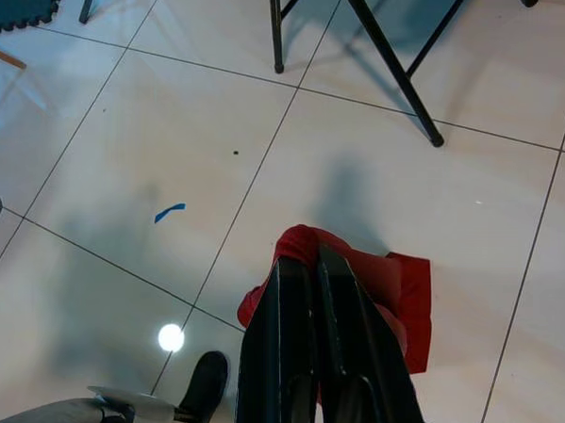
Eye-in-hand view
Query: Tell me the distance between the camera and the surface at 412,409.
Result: Roughly 6.4 cm
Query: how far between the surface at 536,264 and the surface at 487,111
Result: Roughly 31.4 cm
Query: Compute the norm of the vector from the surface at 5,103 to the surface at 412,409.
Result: Roughly 140.8 cm
